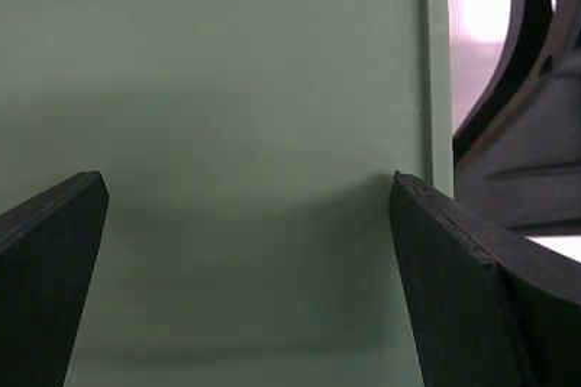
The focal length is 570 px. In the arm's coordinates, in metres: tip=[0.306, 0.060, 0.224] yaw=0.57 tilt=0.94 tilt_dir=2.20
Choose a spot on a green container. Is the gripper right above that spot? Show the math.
Green container: pixel (161, 58)
Going straight down, the gripper lands at: (243, 186)
Gap right in the picture ≈ -0.021 m
Gap up in the picture ≈ 0.034 m
Picture right, in the arm's axes = (cos(yaw), sin(yaw)) = (cos(0.57), sin(0.57)) = (0.842, 0.540)
Picture up, in the arm's axes = (-sin(yaw), cos(yaw)) = (-0.540, 0.842)
Move = gap right * picture right + gap up * picture up = -0.021 * (0.842, 0.540) + 0.034 * (-0.540, 0.842) = (-0.036, 0.017) m
New position = tip + move = (0.306, 0.060) + (-0.036, 0.017) = (0.270, 0.077) m
Length of the move = sqrt((-0.036)^2 + 0.017^2) = 0.040 m
Lined up (within 0.02 m)? 0.040 >= 0.02, so no
